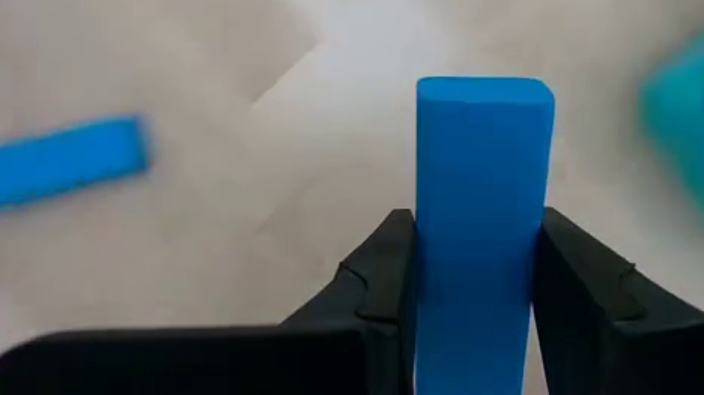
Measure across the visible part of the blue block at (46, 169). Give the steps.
Real size ≈ 2.5 cm
Opposite edges: (39, 137), (52, 195)
Apparent size = √((52 − 39)² + (195 − 137)²) = 59 px
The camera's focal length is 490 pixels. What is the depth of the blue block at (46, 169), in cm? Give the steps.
Depth = focal length × real size ÷ apparent size = 490 × 2.5 ÷ 59 = 20.8 cm
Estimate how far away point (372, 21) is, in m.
0.237
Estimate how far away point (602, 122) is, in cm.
25.2
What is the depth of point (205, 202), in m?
0.227
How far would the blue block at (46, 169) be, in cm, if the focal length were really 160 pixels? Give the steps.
Depth = focal length × real size ÷ apparent size = 160 × 2.5 ÷ 59 = 6.8 cm
